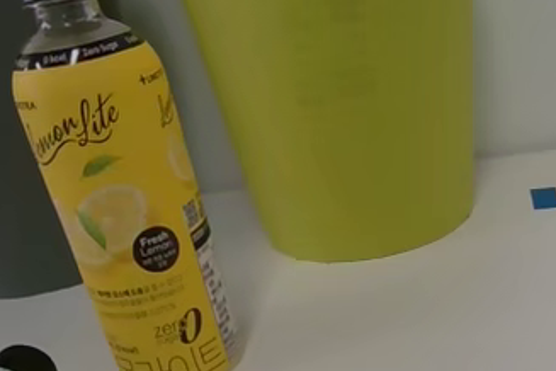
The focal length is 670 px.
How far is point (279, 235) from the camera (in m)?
0.46
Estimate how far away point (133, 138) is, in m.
0.28
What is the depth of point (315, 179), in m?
0.41
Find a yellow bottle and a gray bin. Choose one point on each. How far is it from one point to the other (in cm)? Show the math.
Yellow bottle: pixel (104, 125), depth ≈ 27.1 cm
Gray bin: pixel (12, 230), depth ≈ 43.9 cm
Difference in the image plane ≈ 13.4 cm
Depth difference = 43.9 − 27.1 = 16.8 cm
Distance = √(difference in the image plane² + depth difference²) = √(13.4² + 16.8²) = 21.5 cm
